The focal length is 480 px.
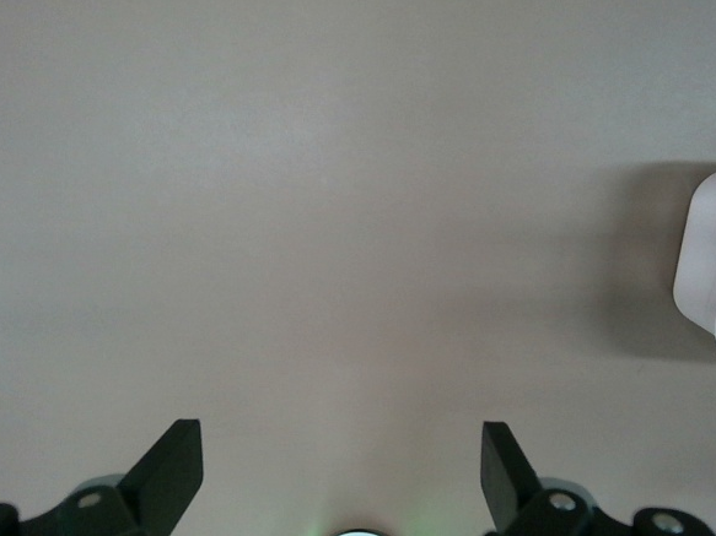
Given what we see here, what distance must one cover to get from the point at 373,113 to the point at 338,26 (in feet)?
0.368

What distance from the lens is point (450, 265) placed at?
2.070 ft

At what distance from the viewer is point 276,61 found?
59.6 cm

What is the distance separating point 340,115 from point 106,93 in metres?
0.308

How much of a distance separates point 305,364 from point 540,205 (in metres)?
0.387

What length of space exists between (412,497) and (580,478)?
0.812ft

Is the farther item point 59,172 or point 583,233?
point 59,172

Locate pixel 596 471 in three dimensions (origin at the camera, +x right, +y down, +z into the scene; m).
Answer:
(0.346, 0.296, 0.676)

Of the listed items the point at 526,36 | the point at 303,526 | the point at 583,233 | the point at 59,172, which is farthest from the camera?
the point at 303,526

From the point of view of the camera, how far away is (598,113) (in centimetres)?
57.4

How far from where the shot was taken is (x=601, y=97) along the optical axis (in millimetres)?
570

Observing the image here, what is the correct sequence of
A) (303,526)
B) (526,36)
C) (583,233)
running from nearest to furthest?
(526,36) → (583,233) → (303,526)

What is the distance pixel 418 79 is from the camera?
1.920 feet

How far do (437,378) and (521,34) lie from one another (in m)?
0.456

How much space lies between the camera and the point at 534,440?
0.674m

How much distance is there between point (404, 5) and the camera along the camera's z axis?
1.865 feet

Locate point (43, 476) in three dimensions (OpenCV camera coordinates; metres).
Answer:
(-0.495, 0.329, 0.758)

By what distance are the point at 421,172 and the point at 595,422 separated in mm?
429

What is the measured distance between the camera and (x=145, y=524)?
119mm

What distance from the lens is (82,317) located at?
0.693m

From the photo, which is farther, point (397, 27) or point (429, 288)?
point (429, 288)

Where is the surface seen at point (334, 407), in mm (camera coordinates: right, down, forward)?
(-33, 203, 689)
